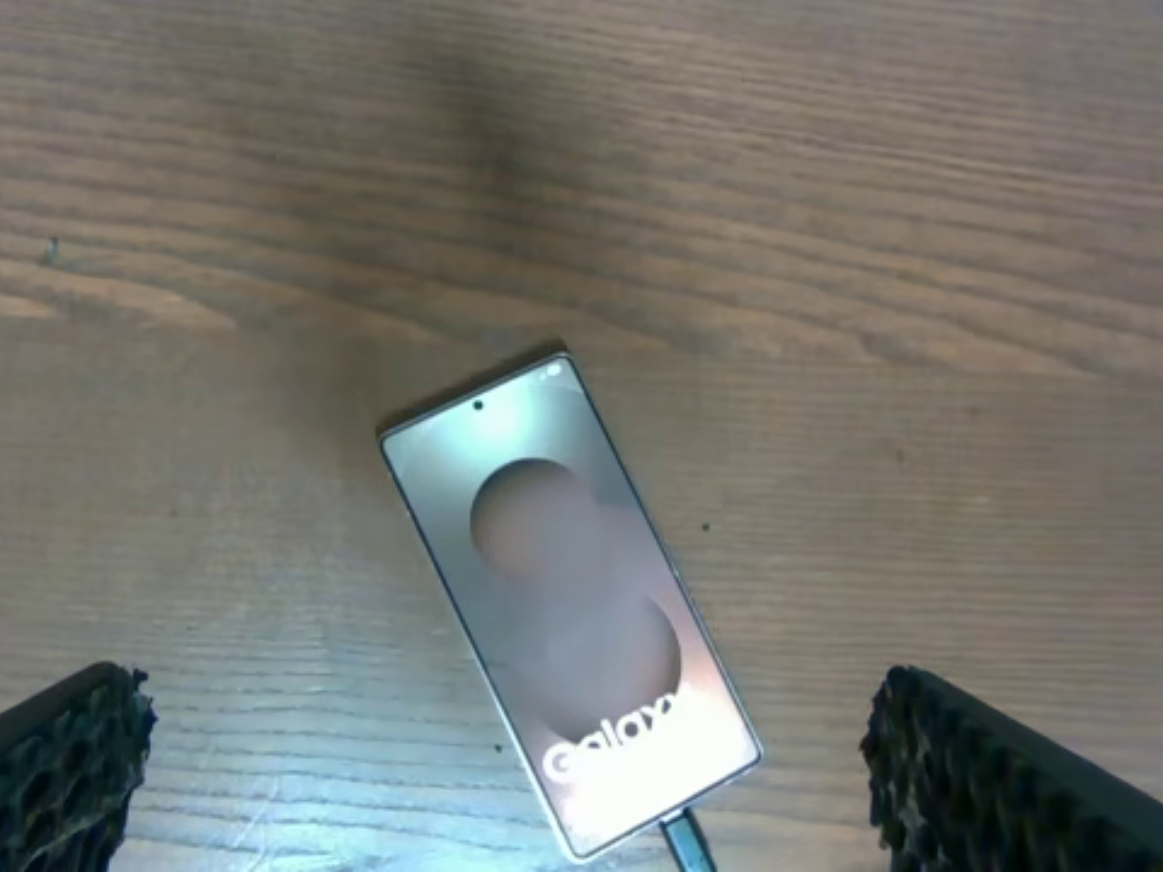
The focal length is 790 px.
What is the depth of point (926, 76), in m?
0.332
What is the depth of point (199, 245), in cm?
28.2
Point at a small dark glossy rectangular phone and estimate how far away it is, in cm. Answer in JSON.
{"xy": [563, 601], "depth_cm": 27.3}
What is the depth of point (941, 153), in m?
0.327
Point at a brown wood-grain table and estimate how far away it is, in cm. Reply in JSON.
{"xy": [100, 291], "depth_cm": 27.6}
